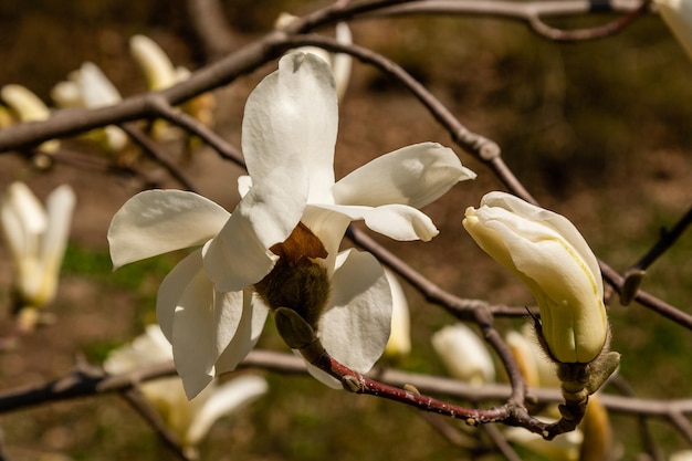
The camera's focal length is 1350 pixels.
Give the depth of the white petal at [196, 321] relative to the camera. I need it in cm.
45.6
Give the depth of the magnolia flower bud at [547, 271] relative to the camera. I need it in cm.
44.9
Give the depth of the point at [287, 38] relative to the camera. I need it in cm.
68.1
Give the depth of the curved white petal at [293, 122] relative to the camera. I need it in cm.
45.6
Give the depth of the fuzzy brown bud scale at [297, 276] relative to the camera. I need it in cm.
46.2
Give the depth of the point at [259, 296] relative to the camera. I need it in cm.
46.9
